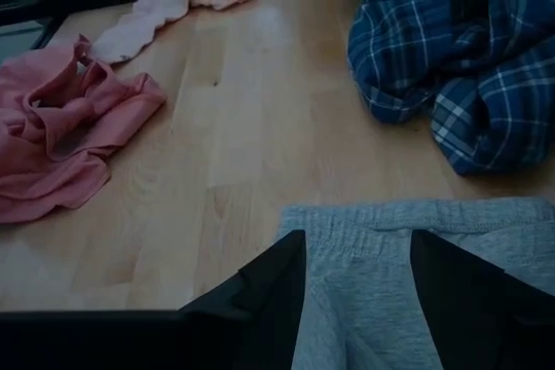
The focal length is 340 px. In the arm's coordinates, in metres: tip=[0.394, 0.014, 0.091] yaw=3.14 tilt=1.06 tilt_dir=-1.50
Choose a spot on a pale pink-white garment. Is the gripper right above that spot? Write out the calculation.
Pale pink-white garment: pixel (121, 41)
Going straight down, the gripper lands at: (365, 327)
Gap right in the picture ≈ -0.261 m
Gap up in the picture ≈ 0.322 m
Picture right, in the arm's axes = (cos(yaw), sin(yaw)) = (cos(3.14), sin(3.14)) = (-1.000, 0.002)
Picture up, in the arm's axes = (-sin(yaw), cos(yaw)) = (-0.002, -1.000)
Move = gap right * picture right + gap up * picture up = -0.261 * (-1.000, 0.002) + 0.322 * (-0.002, -1.000) = (0.260, -0.323) m
New position = tip + move = (0.394, 0.014) + (0.260, -0.323) = (0.654, -0.309) m
Distance to move = sqrt(0.260^2 + (-0.323)^2) = 0.415 m
Lined up (within 0.02 m)? 0.415 >= 0.02, so no
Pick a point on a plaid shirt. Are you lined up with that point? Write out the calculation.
Plaid shirt: pixel (473, 67)
Going straight down, the gripper lands at: (365, 327)
Gap right in the picture ≈ 0.086 m
Gap up in the picture ≈ 0.151 m
Picture right, in the arm's axes = (cos(yaw), sin(yaw)) = (cos(3.14), sin(3.14)) = (-1.000, 0.002)
Picture up, in the arm's axes = (-sin(yaw), cos(yaw)) = (-0.002, -1.000)
Move = gap right * picture right + gap up * picture up = 0.086 * (-1.000, 0.002) + 0.151 * (-0.002, -1.000) = (-0.086, -0.151) m
New position = tip + move = (0.394, 0.014) + (-0.086, -0.151) = (0.308, -0.137) m
Distance to move = sqrt((-0.086)^2 + (-0.151)^2) = 0.174 m
Lined up (within 0.02 m)? 0.174 >= 0.02, so no
